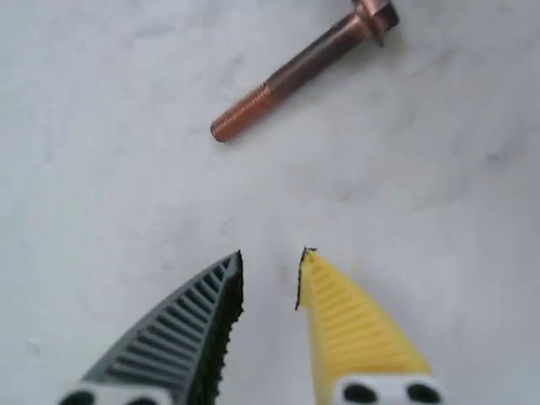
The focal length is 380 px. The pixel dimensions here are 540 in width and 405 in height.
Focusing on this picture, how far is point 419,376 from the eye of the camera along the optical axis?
0.261ft

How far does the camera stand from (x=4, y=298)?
0.21m

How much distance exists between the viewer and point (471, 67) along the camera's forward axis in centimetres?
13.2

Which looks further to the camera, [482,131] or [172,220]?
[172,220]

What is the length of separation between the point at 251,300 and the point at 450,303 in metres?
0.08

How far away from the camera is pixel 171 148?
16.6cm

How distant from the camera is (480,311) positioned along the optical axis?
15.2 cm

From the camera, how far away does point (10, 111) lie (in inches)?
7.08

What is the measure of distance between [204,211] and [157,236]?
0.03 m

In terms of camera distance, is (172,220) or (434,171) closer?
(434,171)

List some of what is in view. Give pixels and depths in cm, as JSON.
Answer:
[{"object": "copper bolt", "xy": [299, 68], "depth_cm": 13.8}]

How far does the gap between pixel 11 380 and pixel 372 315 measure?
0.774 feet

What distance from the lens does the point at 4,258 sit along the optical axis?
0.668 feet

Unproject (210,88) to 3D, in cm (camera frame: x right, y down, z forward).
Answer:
(-2.5, -4.7, 15.5)

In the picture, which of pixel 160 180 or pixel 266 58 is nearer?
pixel 266 58

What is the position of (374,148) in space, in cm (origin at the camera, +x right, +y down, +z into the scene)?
(4.0, -2.1, 14.6)

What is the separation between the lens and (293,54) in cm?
14.5

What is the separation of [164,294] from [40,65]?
0.12 metres
